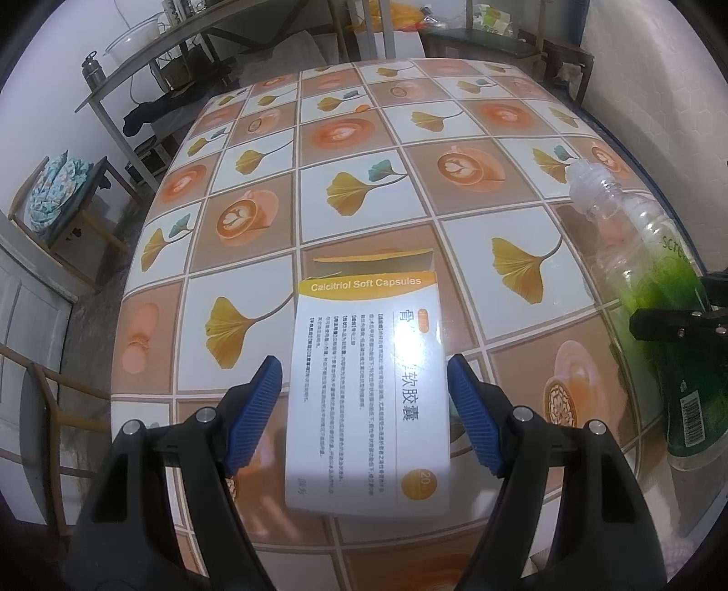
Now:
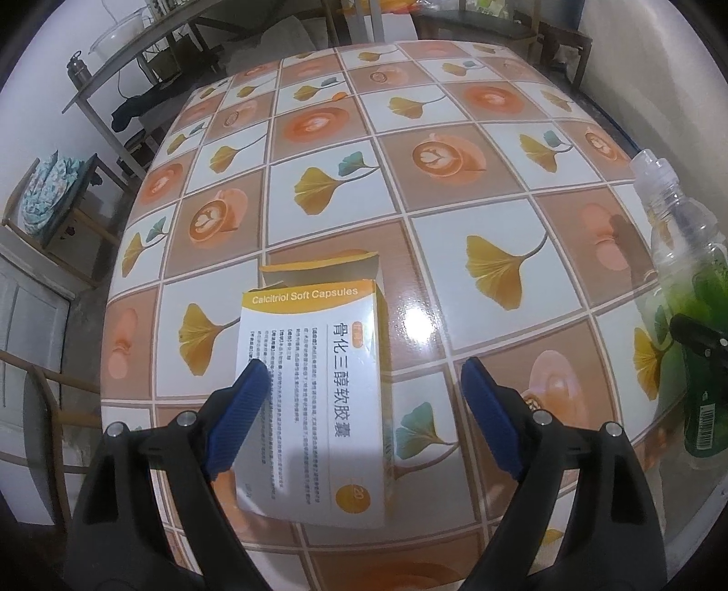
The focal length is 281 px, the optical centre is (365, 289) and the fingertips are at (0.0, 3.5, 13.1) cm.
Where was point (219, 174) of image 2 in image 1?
[246, 176]
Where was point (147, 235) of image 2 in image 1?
[170, 231]
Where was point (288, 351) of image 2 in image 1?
[352, 337]
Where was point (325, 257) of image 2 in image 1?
[367, 254]
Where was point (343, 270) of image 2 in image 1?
[401, 262]
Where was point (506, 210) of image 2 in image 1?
[525, 216]
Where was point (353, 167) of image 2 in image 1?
[383, 173]
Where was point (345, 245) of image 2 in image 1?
[380, 244]
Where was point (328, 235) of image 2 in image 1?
[362, 234]
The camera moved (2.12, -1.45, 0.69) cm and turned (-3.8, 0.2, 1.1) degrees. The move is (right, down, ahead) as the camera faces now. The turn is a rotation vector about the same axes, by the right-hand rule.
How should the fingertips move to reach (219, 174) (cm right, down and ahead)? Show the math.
Match in image 1: (246, 176)
Lens distortion: too large to triangulate
Estimated depth ≈ 23.3 cm
Right of the camera ≈ -14.5 cm
Down from the camera ≈ -11.3 cm
Offset = (right, down, depth) − fingertips = (-14.5, -11.3, 23.3) − (0.0, 3.5, 13.1) = (-14.5, -14.8, 10.2) cm
Between the fingers? no
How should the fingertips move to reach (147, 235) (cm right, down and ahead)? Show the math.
Match in image 1: (170, 231)
Lens distortion: too large to triangulate
Estimated depth ≈ 21.3 cm
Right of the camera ≈ -21.7 cm
Down from the camera ≈ -5.3 cm
Offset = (right, down, depth) − fingertips = (-21.7, -5.3, 21.3) − (0.0, 3.5, 13.1) = (-21.7, -8.8, 8.2) cm
Between the fingers? no
